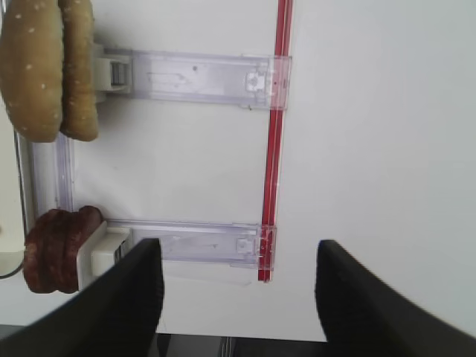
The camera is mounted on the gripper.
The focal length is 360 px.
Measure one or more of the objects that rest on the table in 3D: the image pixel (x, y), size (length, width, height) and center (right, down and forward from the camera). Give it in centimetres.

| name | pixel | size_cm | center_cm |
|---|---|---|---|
| clear plastic rail | [261, 82] | [13.0, 3.7, 2.4] | [-2.7, -7.0, 25.5] |

